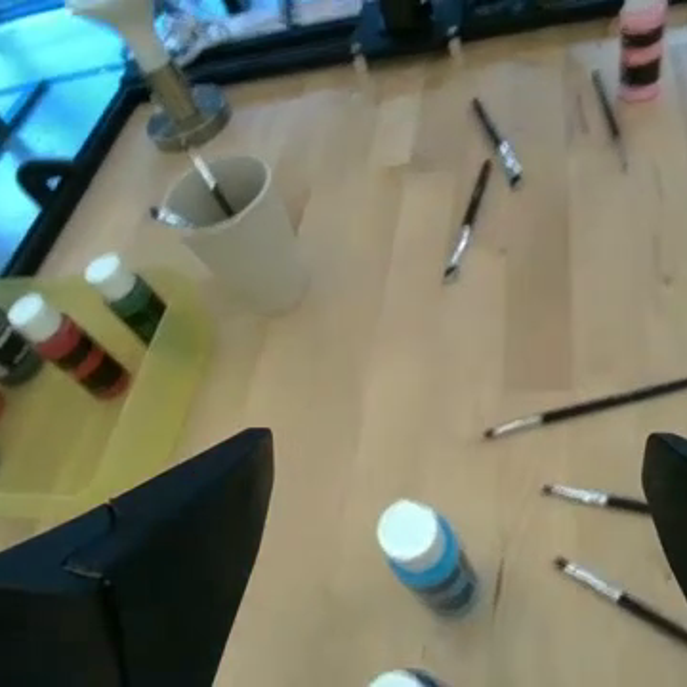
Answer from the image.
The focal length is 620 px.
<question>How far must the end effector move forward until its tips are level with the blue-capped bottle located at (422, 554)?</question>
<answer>The blue-capped bottle located at (422, 554): 11.9 cm.</answer>
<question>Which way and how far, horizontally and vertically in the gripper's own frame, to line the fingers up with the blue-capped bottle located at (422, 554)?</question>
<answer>Move the gripper 0.1 cm to the left and 11.5 cm down.</answer>
